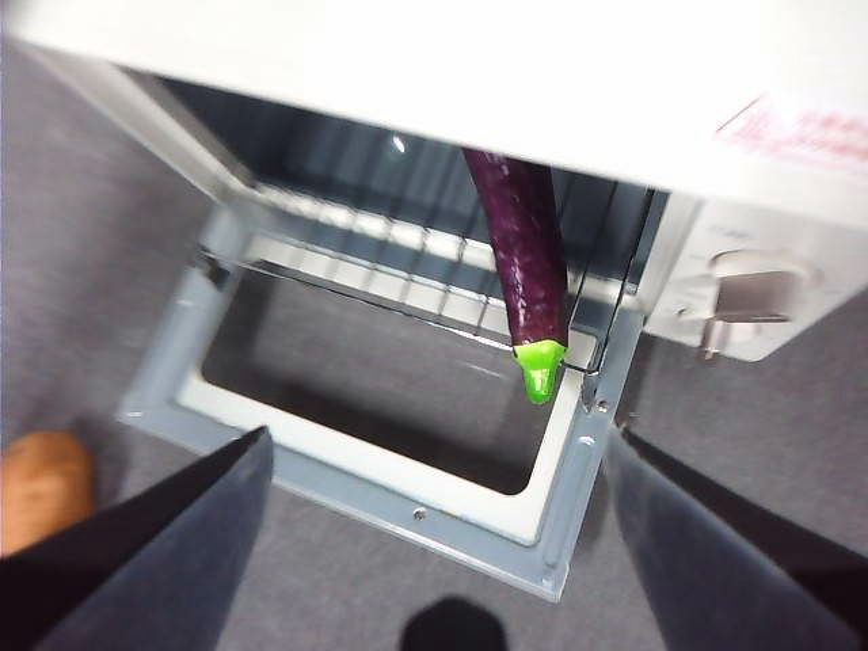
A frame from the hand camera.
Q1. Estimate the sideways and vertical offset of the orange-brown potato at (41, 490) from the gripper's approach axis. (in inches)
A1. 9.9 inches to the left and 6.4 inches down

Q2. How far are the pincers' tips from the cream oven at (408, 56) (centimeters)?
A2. Approx. 15.7 centimeters

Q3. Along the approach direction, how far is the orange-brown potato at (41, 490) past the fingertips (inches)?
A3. Approx. 8.0 inches

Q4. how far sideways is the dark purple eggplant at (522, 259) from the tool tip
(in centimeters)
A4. 3.8 centimeters to the right

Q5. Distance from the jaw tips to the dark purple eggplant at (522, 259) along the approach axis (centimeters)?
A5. Approx. 16.9 centimeters

